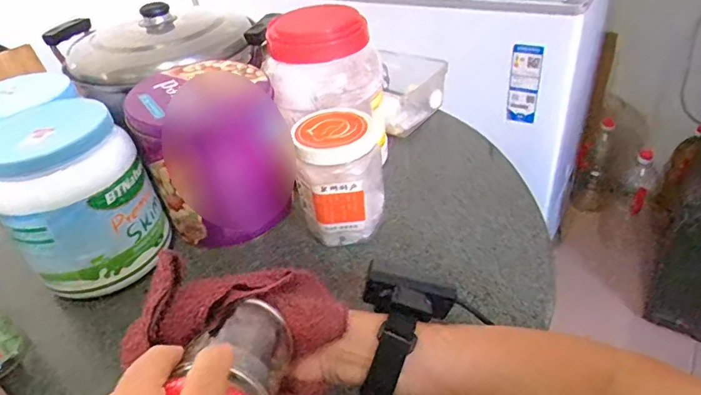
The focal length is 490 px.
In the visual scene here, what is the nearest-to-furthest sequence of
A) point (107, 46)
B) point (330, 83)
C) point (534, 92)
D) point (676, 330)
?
point (330, 83) → point (107, 46) → point (534, 92) → point (676, 330)

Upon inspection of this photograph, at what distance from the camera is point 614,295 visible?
53.90 inches

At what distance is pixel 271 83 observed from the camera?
1.806 feet

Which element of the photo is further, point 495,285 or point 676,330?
point 676,330

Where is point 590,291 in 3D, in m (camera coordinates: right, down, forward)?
(0.678, 0.265, 1.386)

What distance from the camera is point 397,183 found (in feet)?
2.02

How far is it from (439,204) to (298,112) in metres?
0.20

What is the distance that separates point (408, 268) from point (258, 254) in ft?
0.55

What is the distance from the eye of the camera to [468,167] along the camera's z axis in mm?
620

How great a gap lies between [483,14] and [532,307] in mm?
748

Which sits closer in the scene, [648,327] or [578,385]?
[578,385]

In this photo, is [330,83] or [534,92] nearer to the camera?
[330,83]

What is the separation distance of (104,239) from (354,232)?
24.7cm

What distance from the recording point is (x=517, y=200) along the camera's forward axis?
21.91 inches

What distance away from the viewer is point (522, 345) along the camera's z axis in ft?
1.15

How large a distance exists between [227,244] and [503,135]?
90.7cm

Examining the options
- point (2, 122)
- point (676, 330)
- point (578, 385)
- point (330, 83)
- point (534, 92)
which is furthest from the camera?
point (676, 330)

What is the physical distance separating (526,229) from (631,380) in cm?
22.3

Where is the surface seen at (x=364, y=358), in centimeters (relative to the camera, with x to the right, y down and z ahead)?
(1.0, 11.5, 35.1)

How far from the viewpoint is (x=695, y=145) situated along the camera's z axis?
125.7 cm

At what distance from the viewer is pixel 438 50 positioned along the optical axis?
3.703ft

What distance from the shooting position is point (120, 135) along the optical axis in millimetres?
490

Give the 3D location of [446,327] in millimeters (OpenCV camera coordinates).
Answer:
(70, 95, 359)
